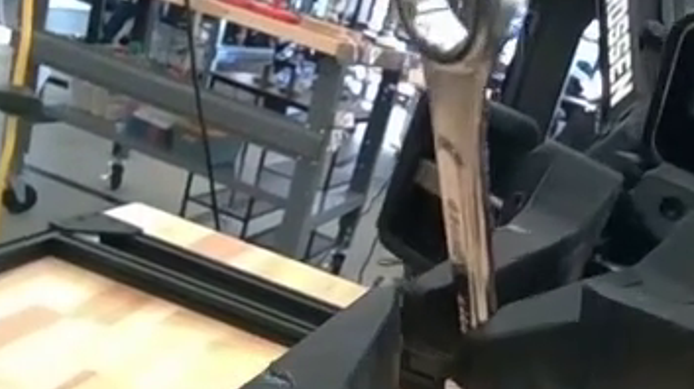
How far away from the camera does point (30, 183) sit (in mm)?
2840

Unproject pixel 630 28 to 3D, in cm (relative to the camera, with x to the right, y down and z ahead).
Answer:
(14.5, -8.6, 31.1)

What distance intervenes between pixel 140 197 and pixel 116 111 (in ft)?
1.47

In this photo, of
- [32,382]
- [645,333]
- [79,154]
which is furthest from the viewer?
[79,154]

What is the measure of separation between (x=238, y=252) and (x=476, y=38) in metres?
0.66

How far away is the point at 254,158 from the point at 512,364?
2.41 m

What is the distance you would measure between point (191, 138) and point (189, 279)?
6.269 ft

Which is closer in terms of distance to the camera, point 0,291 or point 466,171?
point 466,171

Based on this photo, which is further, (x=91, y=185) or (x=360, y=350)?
(x=91, y=185)

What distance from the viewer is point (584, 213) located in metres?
0.16

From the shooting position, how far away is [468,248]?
0.12 metres

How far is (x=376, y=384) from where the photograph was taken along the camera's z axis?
85 millimetres

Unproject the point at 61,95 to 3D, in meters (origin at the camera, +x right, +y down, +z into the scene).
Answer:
(-1.144, -0.402, 2.786)

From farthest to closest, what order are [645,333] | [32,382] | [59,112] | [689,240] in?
[59,112]
[32,382]
[689,240]
[645,333]

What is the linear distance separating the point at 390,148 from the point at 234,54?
0.76 meters

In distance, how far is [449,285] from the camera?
0.407ft

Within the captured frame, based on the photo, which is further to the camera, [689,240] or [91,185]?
[91,185]

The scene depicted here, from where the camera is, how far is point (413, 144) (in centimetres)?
21.5

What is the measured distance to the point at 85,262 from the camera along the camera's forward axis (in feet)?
2.06

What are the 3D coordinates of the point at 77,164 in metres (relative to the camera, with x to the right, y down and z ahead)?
(-1.220, -0.137, 3.131)

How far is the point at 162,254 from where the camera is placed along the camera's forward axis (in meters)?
0.66

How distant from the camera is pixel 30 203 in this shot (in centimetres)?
268.5
